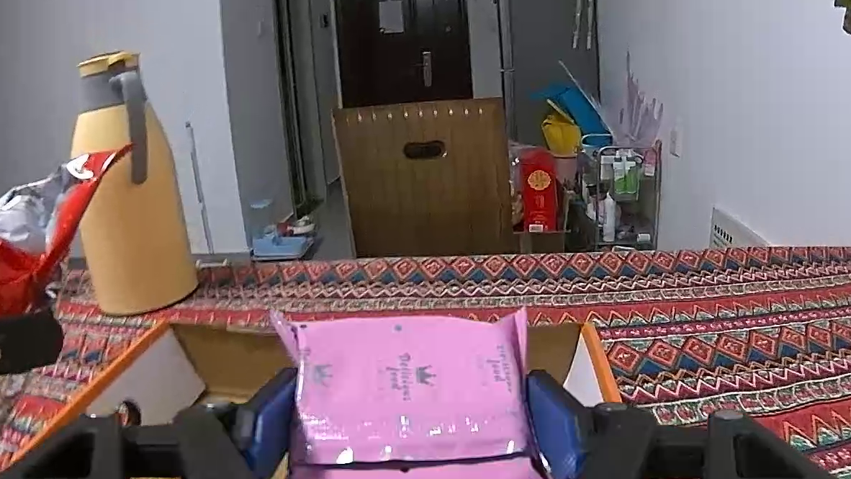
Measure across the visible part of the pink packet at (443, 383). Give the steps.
Real span ≈ 5.5 cm
Endpoints: (297, 389), (523, 381)
Apparent span = √((523 − 297)² + (389 − 381)²) = 226 px
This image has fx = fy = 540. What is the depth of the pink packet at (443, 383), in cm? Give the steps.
Distance from the camera = focal length × real span ÷ apparent span = 540 × 5.5 ÷ 226 = 13.1 cm
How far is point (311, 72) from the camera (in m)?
3.905
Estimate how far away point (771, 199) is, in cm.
107.9
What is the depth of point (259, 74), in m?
3.042
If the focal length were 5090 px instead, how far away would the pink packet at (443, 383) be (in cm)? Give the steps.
Distance from the camera = focal length × real span ÷ apparent span = 5090 × 5.5 ÷ 226 = 123.9 cm
